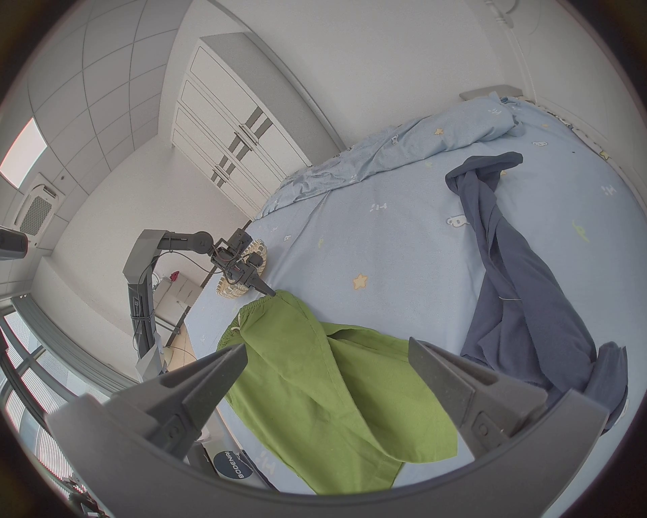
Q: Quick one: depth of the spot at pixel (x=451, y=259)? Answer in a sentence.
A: The camera is 25.3 cm from the spot at pixel (x=451, y=259).
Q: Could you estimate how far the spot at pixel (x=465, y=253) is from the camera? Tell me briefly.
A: 24.1 cm, roughly.
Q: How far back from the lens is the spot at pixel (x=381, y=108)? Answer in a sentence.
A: The spot at pixel (x=381, y=108) sits about 112.4 cm away.
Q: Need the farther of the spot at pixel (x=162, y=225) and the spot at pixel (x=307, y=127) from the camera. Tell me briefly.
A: Probably the spot at pixel (x=162, y=225).
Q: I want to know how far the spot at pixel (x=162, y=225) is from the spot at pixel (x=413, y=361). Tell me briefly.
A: About 340.6 cm apart.
